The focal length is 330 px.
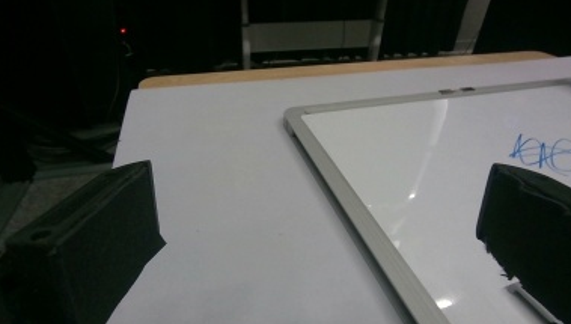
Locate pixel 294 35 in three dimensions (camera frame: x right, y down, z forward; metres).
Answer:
(0.049, -0.686, 1.769)

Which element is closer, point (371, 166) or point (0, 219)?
point (371, 166)

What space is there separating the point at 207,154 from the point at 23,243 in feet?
0.854

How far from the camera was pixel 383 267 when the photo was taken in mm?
196

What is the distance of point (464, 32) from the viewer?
7.066 feet

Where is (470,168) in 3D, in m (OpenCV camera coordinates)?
(0.162, 0.005, 0.285)

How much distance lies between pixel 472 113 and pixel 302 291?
295 millimetres

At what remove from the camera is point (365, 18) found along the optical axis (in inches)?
72.37

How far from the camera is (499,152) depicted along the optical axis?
11.98 inches

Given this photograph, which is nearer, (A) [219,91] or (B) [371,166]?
(B) [371,166]

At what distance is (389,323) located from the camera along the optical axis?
0.180m

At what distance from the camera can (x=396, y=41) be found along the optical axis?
1954 millimetres

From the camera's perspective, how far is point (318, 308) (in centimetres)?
18.7

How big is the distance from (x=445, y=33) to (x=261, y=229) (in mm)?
2210

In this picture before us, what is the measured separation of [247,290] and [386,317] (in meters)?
0.081

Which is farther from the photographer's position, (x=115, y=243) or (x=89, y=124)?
(x=89, y=124)

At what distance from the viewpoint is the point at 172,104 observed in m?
0.390

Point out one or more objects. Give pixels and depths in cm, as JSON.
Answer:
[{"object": "scribble", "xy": [559, 157], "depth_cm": 30.1}]
